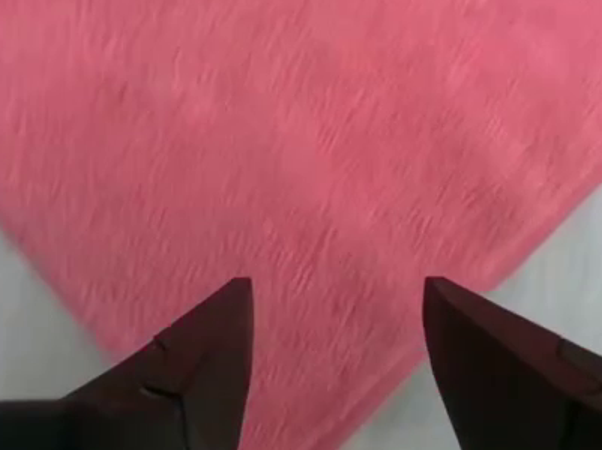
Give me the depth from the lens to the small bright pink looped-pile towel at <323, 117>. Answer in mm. Roughly 144 millimetres.
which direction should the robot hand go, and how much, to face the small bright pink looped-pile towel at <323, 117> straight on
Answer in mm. Slide 2 millimetres to the left and 32 millimetres up.
